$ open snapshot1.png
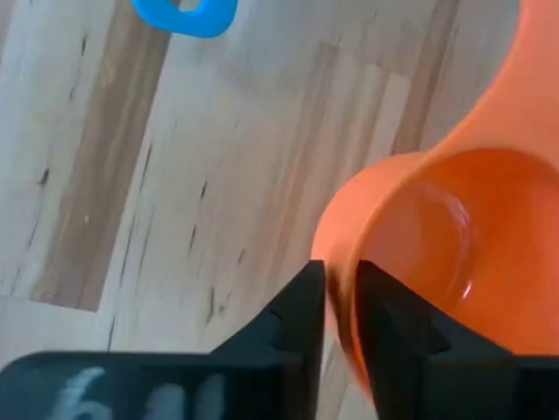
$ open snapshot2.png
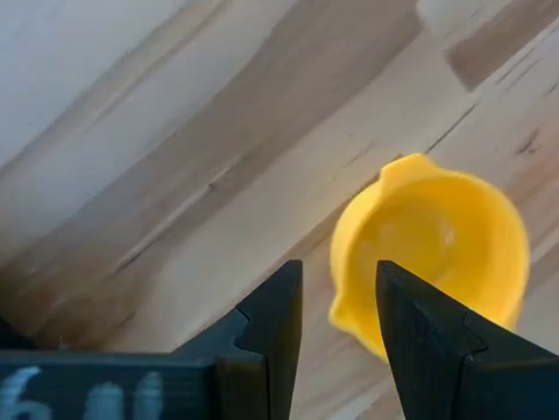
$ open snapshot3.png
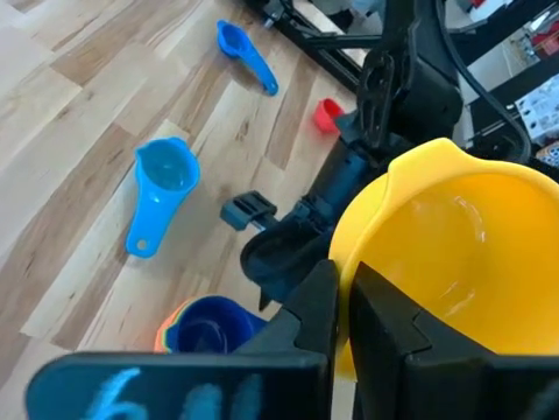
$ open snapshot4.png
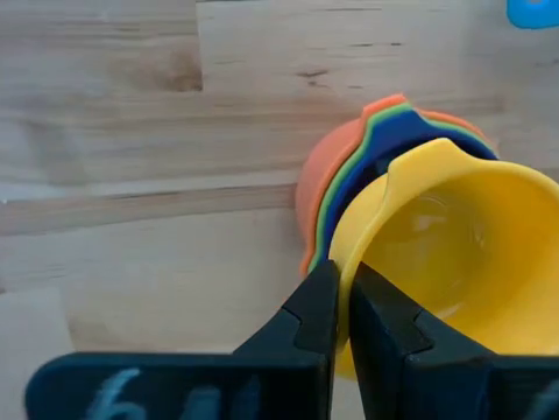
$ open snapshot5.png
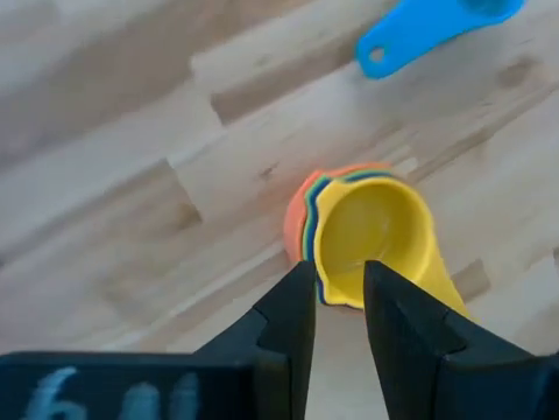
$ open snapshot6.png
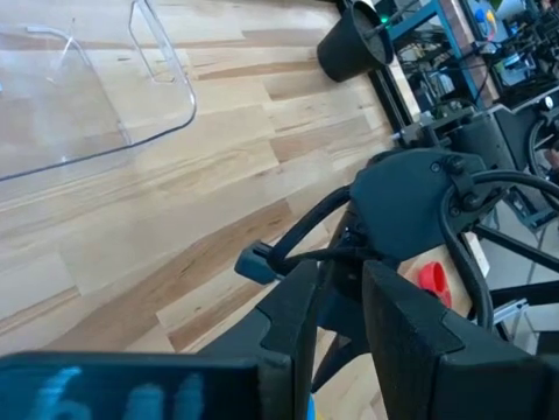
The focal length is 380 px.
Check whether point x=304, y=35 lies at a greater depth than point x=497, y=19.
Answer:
No
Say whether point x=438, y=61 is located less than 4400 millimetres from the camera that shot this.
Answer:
Yes
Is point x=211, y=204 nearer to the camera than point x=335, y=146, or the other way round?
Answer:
Point x=211, y=204
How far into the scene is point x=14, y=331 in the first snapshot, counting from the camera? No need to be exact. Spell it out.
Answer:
One hundred thirty-one millimetres
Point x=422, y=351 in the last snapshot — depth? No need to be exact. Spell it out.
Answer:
Sixty-two millimetres
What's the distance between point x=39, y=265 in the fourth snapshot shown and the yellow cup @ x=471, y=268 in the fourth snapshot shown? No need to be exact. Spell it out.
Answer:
One hundred eighty-eight millimetres
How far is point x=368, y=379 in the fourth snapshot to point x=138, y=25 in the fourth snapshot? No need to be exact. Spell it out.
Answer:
One hundred fifty-six millimetres
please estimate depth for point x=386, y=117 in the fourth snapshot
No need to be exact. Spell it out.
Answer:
One hundred seventeen millimetres
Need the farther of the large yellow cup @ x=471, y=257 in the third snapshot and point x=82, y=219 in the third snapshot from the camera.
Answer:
Point x=82, y=219 in the third snapshot
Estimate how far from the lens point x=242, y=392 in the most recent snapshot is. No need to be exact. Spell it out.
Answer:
Thirty-six millimetres
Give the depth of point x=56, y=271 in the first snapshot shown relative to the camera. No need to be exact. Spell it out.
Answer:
One hundred thirty-one millimetres
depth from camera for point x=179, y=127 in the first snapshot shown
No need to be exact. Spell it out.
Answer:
One hundred thirty-two millimetres
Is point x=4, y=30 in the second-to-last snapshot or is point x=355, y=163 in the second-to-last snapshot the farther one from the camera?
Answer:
Point x=355, y=163 in the second-to-last snapshot
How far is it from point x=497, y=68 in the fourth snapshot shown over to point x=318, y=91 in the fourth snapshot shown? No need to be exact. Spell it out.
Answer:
Ninety-four millimetres
